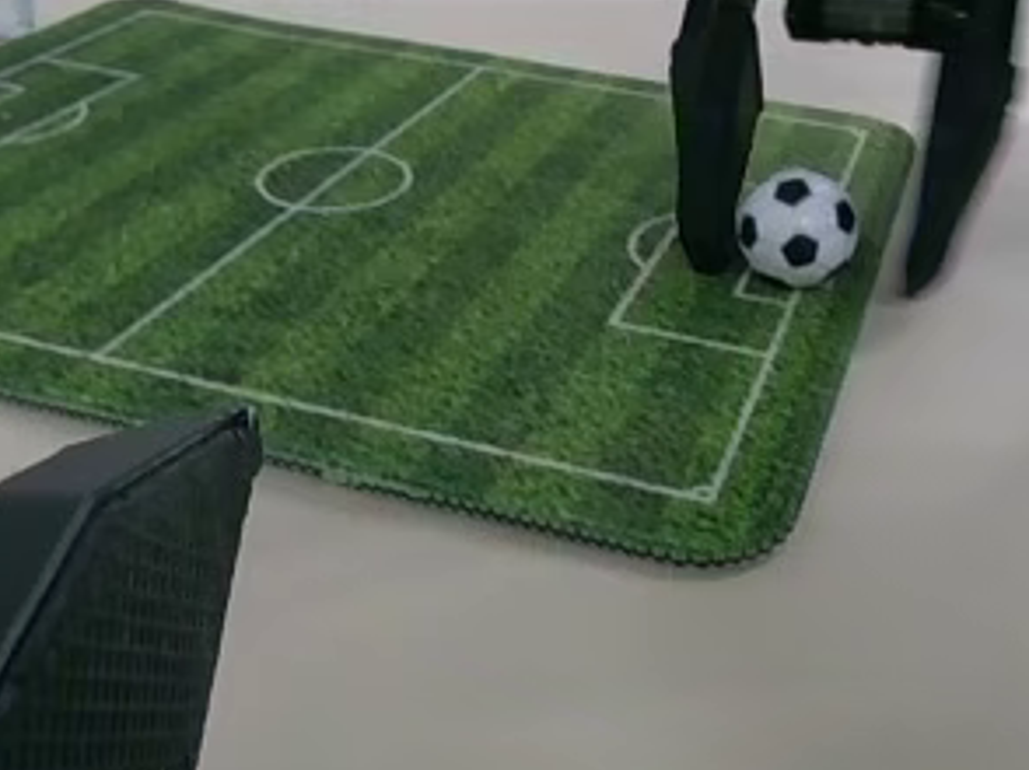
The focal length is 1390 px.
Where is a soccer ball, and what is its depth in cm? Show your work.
Pixel: (796, 229)
Opposite edges: (743, 255), (849, 202)
Span in pixels = √((849 − 743)² + (255 − 202)²) = 119 px
True span ≈ 2.4 cm
Depth = focal length × true span / span in pixels = 1390 × 2.4 / 119 = 28.0 cm
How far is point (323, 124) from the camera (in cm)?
33.3
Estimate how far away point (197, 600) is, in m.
0.090
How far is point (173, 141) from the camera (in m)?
0.315
